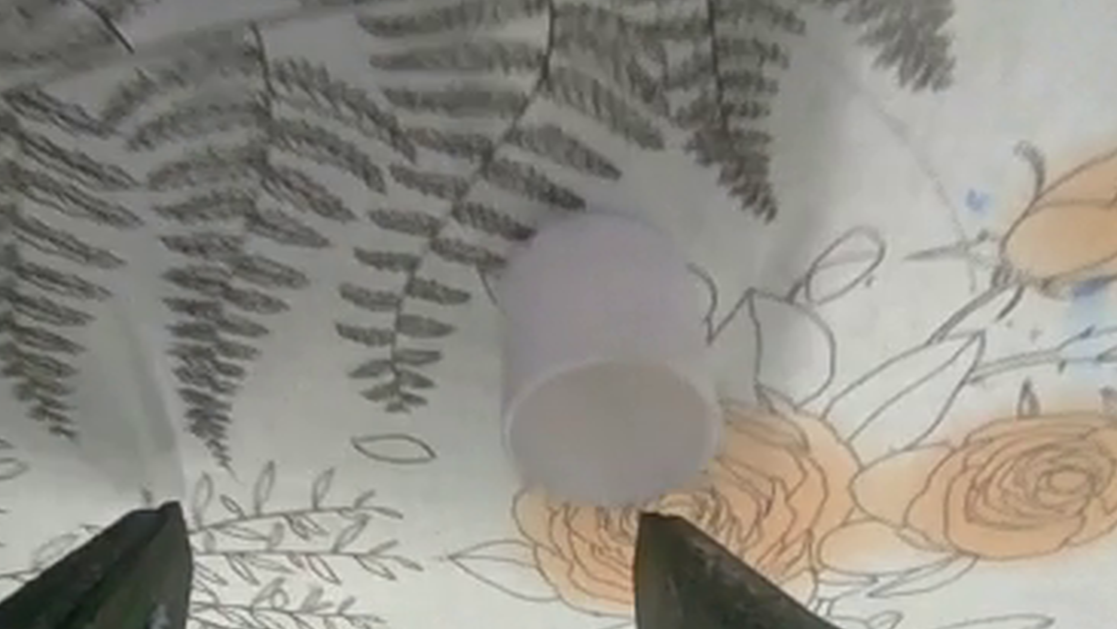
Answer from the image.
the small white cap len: 2.9 cm
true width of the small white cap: 1.8 cm
